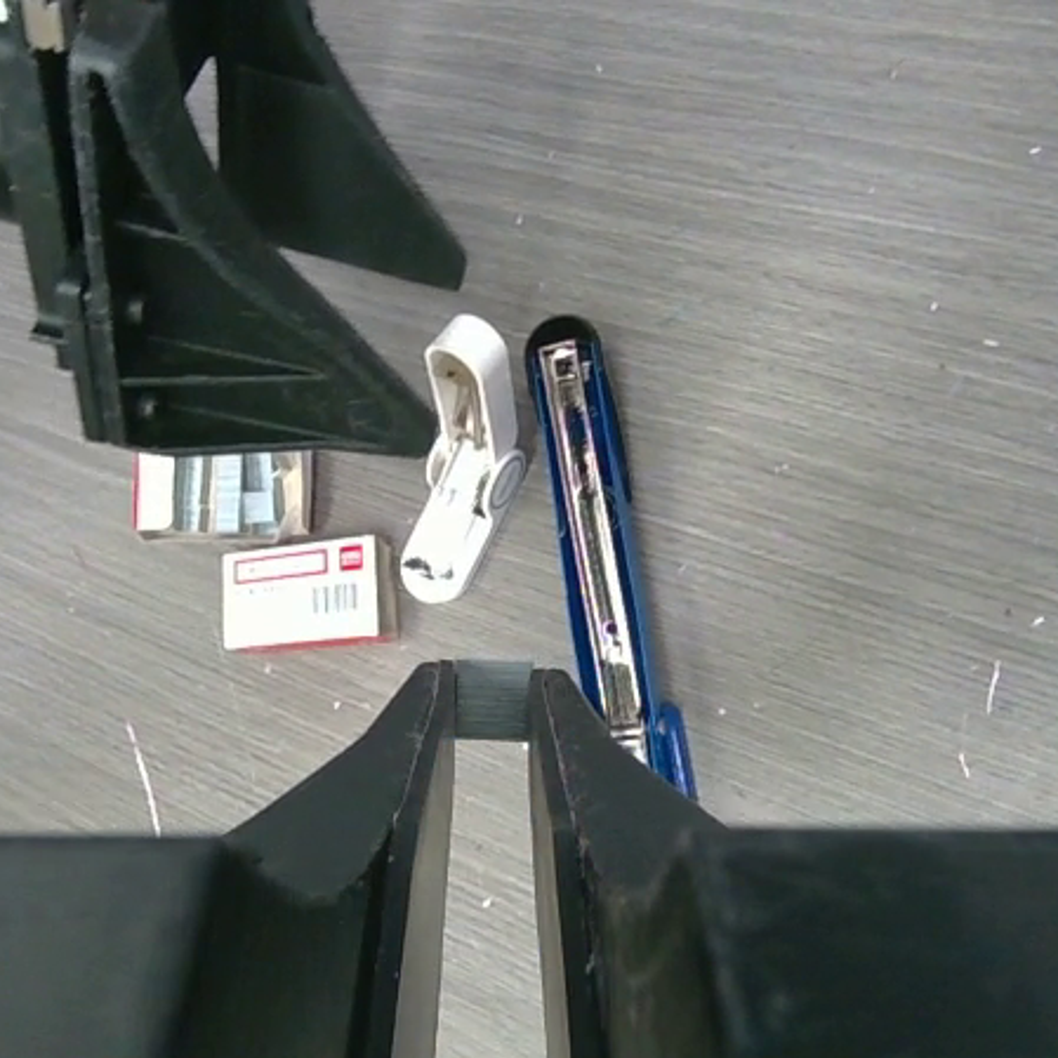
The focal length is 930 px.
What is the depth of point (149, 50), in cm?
16.5
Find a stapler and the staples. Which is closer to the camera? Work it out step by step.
Stapler: pixel (594, 531), depth ≈ 31.1 cm
Staples: pixel (491, 703), depth ≈ 14.8 cm
Compare the depths: 14.8 < 31.1
Answer: staples
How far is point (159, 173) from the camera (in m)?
0.174
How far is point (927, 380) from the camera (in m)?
0.305
